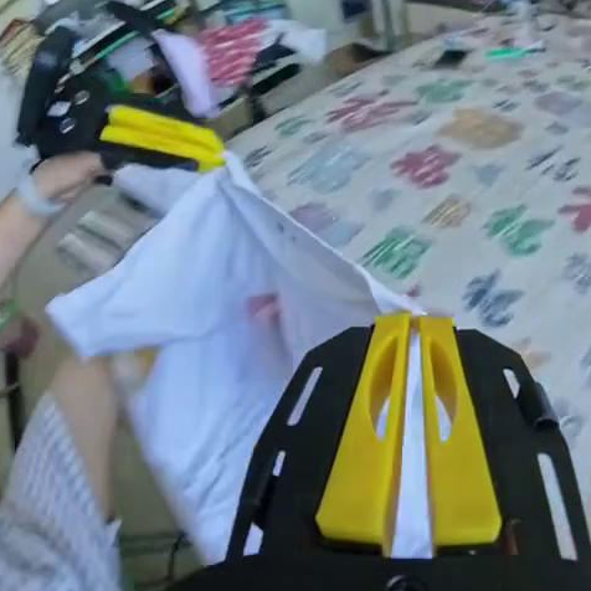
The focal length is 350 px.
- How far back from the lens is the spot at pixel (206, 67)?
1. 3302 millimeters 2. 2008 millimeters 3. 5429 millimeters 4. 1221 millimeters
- 4
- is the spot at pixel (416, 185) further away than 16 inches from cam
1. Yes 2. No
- 1
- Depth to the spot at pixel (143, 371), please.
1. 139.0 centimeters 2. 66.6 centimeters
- 2
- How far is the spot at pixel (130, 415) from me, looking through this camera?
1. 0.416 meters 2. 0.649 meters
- 2
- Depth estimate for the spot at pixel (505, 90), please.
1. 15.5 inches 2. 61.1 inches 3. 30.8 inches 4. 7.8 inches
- 3
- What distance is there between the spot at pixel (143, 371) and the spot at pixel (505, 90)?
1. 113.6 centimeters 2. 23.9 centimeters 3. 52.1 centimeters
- 1
